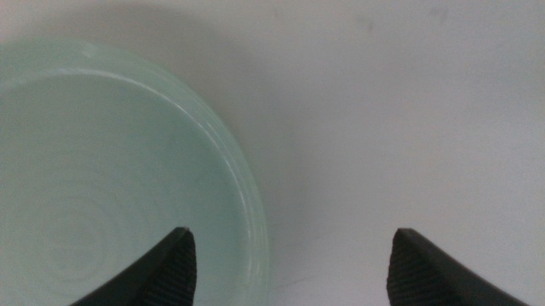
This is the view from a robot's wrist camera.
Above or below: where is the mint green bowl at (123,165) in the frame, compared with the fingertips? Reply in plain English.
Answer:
The mint green bowl at (123,165) appears above the fingertips in the frame.
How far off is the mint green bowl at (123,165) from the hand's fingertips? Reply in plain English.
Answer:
Distance from the fingertips to the mint green bowl at (123,165): 10.5 centimeters.
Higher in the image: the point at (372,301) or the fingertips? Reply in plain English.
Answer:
The fingertips are higher in the image.
